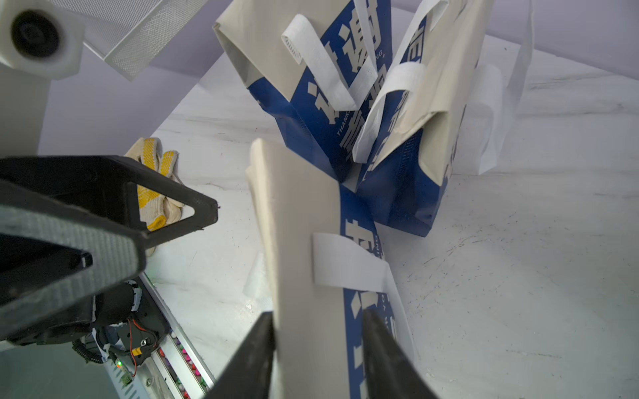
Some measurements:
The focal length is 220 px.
Q1. Which one's further back, point (396, 377) or point (509, 222)?
A1. Point (509, 222), it's more distant.

Q2. How far do you reckon point (64, 193) is from point (273, 113)?
A2. About 0.224 meters, straight-line.

Q3. distance from camera to point (279, 325)?
A3. I'd estimate 0.080 meters.

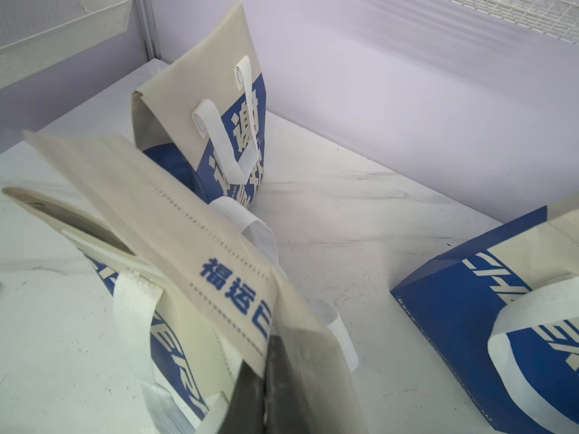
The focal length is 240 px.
Q4. How far do you reckon point (350, 265) is from point (83, 21)?
A4. About 0.551 meters, straight-line.

Q5. distance from camera to point (83, 21)?
A5. I'd estimate 0.324 meters.

